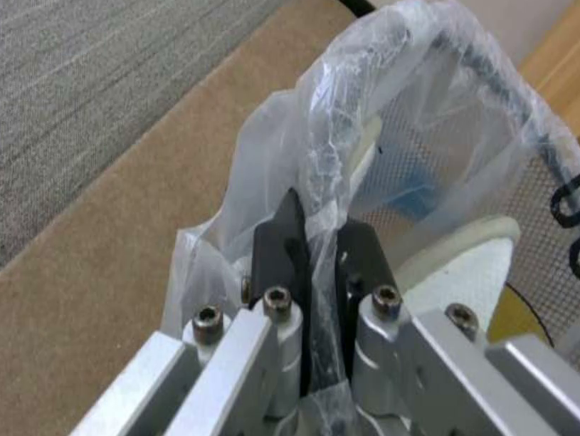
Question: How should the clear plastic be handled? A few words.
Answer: Gently, to avoid tearing it

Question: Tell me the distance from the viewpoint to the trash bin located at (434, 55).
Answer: Roughly 15.2 cm

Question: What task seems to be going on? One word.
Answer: Bagging

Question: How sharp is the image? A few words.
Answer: Slightly soft, low resolution

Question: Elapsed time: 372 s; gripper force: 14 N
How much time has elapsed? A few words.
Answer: 372 seconds

